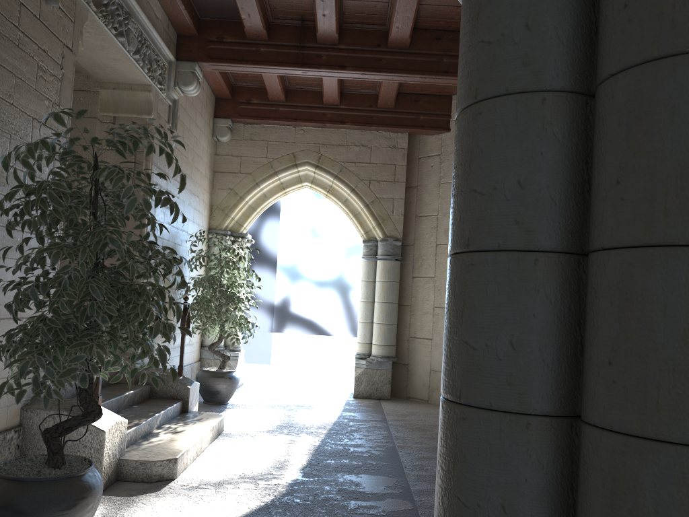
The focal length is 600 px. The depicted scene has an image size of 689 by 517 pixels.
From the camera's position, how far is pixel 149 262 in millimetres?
2280

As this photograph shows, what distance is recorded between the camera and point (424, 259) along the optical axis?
6580mm

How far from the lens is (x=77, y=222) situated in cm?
227

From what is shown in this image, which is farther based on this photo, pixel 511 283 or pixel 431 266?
pixel 431 266

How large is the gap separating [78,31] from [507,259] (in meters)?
3.20

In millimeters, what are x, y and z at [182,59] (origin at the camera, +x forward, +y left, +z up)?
(4971, 1355, 1890)

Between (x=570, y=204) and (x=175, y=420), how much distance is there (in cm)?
375

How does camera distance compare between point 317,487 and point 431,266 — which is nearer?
point 317,487

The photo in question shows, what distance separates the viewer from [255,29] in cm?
480

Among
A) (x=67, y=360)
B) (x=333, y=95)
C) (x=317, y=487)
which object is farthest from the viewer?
(x=333, y=95)

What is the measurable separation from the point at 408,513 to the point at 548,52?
245 cm

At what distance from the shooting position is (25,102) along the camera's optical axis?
9.05 ft

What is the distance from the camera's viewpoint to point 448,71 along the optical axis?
4.97 metres

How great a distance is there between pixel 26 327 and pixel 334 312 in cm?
634

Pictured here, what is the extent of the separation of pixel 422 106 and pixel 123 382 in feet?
13.7

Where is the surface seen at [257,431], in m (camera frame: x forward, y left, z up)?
(4.46, 0.65, -1.09)

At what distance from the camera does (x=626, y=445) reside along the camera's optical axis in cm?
73

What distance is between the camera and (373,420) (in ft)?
17.1

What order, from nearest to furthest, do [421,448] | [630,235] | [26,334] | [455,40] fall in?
[630,235], [26,334], [421,448], [455,40]

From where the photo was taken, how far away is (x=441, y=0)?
178 inches

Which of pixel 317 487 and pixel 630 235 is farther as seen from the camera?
pixel 317 487

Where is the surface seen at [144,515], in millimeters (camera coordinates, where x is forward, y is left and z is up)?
(2610, 874, -1005)

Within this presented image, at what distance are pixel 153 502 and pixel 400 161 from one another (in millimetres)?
4723
